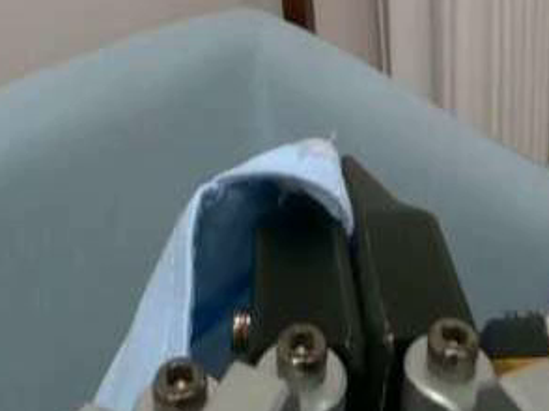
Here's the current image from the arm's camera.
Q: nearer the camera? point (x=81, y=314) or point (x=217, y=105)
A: Point (x=81, y=314)
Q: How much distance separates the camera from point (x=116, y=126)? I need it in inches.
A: 23.9 inches
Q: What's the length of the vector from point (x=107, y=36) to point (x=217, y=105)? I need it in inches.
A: 6.6 inches
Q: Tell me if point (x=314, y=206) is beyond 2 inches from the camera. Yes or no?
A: Yes
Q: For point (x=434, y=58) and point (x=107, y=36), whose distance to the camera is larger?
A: Point (x=434, y=58)
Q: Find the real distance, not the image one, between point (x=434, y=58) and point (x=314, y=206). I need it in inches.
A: 45.4 inches
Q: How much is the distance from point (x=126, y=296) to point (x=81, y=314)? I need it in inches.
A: 2.0 inches
